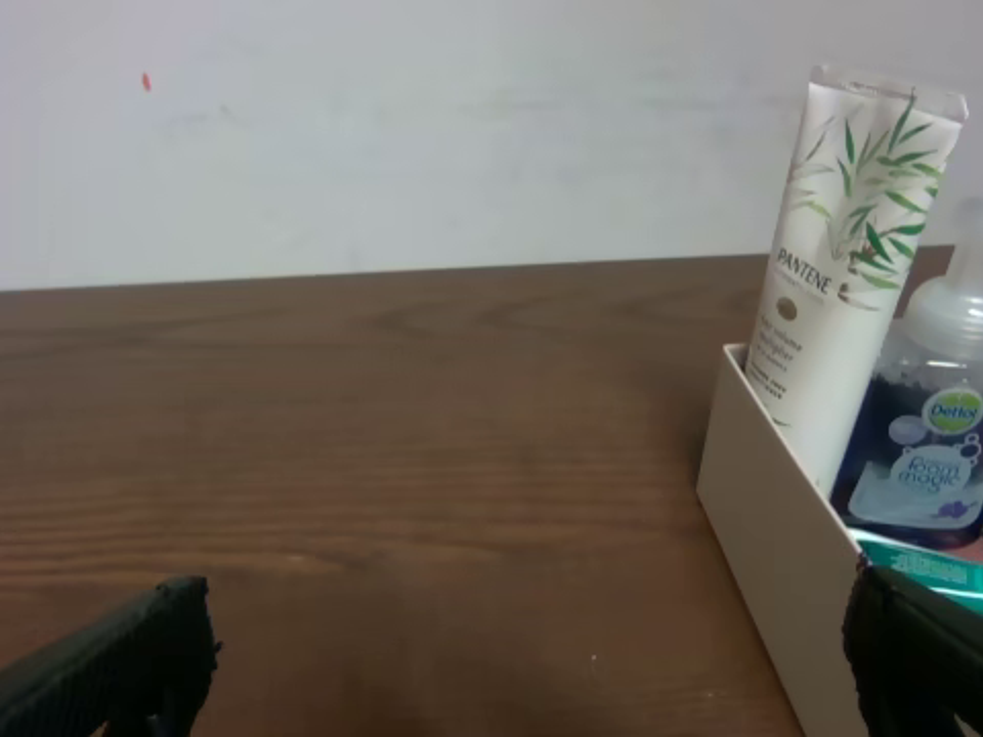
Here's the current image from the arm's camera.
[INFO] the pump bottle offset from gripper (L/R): 185 millimetres right
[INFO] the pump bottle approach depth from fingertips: 173 millimetres
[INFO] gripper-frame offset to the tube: 118 millimetres right, then 10 millimetres up, then 155 millimetres forward
